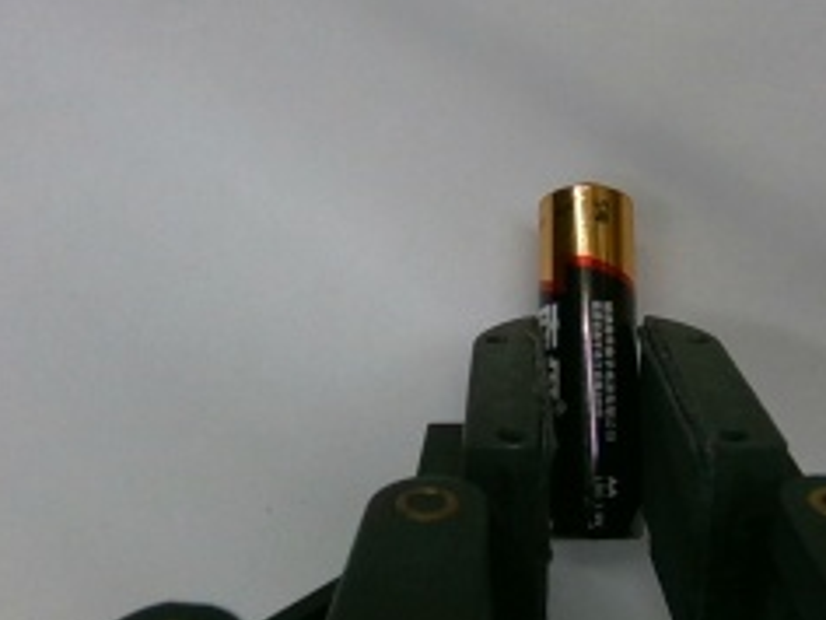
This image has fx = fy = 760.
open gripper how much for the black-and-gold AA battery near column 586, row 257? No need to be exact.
1 centimeter
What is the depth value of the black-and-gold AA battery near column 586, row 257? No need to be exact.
9 centimeters
